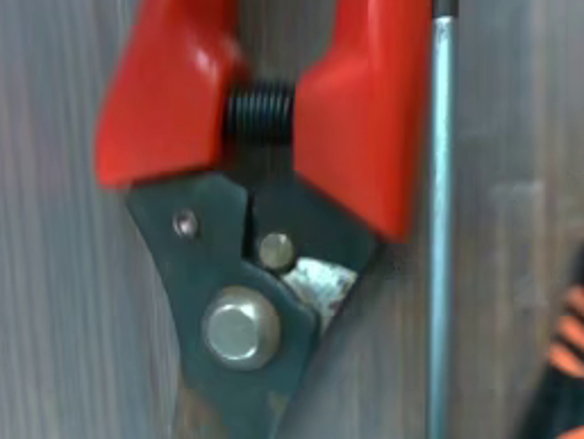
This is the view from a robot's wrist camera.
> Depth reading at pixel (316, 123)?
Somewhere near 107 mm.
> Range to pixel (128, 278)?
Somewhere near 141 mm.
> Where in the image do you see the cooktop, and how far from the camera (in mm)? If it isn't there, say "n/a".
n/a
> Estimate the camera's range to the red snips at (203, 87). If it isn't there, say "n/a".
112 mm from the camera.
